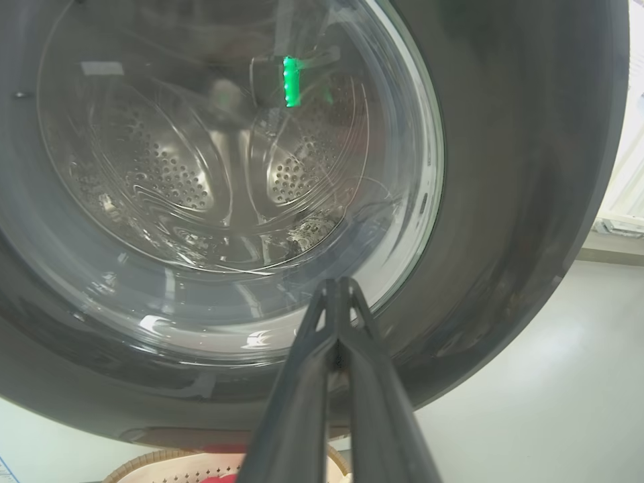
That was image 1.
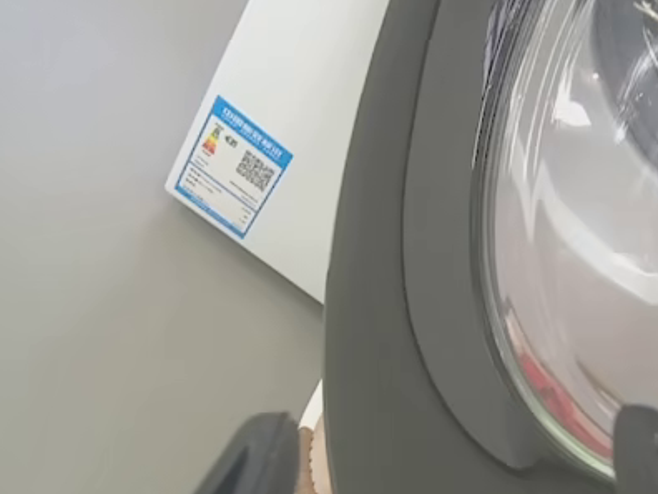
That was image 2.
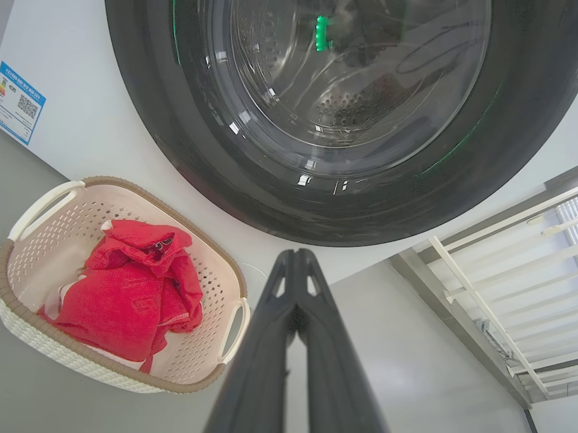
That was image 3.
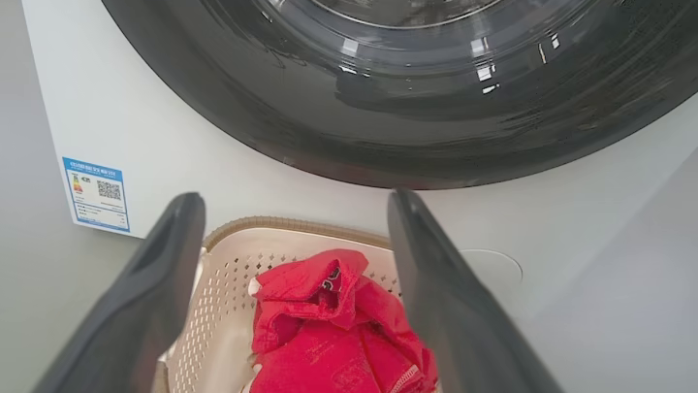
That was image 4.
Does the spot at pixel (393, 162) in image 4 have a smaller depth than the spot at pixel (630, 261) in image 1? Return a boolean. True
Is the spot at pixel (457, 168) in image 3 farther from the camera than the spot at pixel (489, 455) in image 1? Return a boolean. False
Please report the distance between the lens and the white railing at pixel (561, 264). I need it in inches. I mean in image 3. 60.2
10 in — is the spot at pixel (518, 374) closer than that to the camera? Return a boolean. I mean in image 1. False
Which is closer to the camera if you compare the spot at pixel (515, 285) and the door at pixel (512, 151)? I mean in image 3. door at pixel (512, 151)
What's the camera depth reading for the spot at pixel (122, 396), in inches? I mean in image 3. 16.6
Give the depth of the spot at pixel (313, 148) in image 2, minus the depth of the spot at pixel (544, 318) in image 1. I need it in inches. -17.8
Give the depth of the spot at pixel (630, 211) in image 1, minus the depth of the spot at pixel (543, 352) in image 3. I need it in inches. -10.4
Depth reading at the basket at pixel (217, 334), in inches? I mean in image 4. 19.5
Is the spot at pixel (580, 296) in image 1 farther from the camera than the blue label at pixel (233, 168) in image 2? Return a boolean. True
